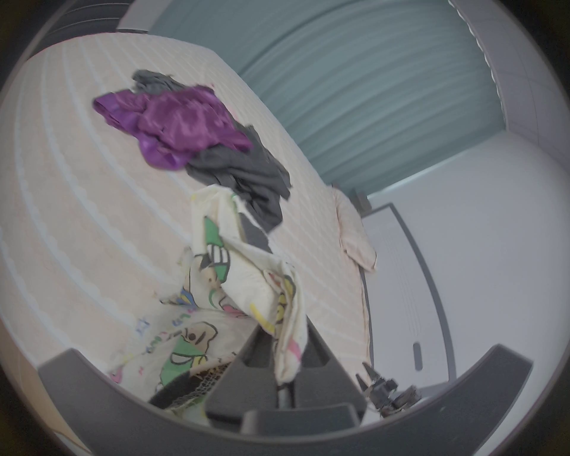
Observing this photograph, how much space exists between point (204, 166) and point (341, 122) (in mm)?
1393

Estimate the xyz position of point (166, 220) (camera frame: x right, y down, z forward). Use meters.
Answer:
(-0.193, -0.013, 0.214)

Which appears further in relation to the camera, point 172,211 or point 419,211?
point 419,211

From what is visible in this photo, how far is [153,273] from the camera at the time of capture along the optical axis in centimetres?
17.0

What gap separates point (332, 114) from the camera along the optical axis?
1136mm

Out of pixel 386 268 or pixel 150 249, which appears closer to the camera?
pixel 150 249

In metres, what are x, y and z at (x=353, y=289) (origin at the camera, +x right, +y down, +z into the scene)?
(0.390, 0.347, 0.792)

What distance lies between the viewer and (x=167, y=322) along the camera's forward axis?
15.8cm

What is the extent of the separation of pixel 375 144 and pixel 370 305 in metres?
1.390

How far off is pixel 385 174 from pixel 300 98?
1.150 m

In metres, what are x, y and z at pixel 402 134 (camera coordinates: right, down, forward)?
(1.112, -0.888, 1.085)

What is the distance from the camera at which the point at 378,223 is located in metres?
1.223

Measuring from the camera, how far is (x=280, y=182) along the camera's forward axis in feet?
1.243

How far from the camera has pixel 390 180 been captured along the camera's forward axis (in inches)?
56.85

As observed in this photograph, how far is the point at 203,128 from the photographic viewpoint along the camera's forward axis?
0.778 feet

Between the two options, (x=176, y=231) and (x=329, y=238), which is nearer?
(x=176, y=231)

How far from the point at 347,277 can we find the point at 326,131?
1250mm

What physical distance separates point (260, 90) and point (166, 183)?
4.700 feet

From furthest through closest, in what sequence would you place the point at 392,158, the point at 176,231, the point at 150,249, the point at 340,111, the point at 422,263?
the point at 392,158
the point at 340,111
the point at 422,263
the point at 176,231
the point at 150,249

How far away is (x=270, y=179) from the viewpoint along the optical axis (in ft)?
1.190

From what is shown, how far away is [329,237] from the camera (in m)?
0.783

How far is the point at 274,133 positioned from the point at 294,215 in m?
0.535

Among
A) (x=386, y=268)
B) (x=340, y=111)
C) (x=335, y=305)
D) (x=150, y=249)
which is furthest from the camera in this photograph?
(x=340, y=111)
